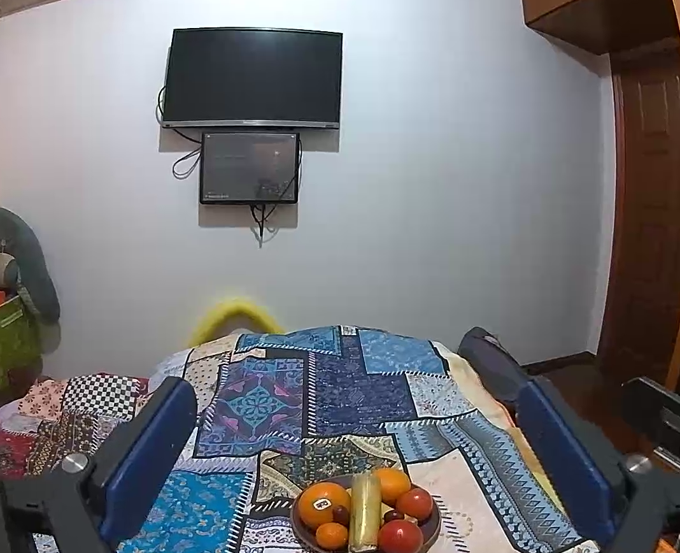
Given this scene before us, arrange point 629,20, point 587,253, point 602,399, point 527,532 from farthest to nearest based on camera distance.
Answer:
point 587,253, point 602,399, point 629,20, point 527,532

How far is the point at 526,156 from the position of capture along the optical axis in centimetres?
180.4

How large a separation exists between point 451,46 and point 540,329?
1.622 m

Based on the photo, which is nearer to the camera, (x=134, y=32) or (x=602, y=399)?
(x=134, y=32)

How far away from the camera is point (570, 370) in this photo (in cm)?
210.0

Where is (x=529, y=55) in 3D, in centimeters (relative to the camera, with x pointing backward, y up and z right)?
(-170.2, 120.6, 101.9)

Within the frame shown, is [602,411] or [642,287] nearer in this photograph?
[602,411]

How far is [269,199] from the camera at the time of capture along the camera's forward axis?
149.7 cm

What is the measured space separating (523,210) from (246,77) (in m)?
1.479

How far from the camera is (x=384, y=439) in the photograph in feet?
2.150

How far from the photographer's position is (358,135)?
5.251 ft

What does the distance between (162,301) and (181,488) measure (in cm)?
119.3

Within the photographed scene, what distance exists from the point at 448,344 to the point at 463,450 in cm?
139.4

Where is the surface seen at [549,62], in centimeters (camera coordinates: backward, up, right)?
(-173.7, 121.0, 116.8)

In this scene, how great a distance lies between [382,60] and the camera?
155.5cm

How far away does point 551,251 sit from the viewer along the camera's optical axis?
1.955 metres

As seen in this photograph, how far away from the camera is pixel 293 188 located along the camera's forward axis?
150.9 centimetres

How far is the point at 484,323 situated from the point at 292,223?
3.628ft

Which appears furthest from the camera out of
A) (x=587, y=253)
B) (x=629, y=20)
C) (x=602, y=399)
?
(x=587, y=253)

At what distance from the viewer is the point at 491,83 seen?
66.34 inches

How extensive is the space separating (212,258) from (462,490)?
1.343 metres

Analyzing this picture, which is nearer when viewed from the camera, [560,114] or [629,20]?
[629,20]

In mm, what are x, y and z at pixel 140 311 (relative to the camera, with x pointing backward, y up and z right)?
(-1524, -154, -858)
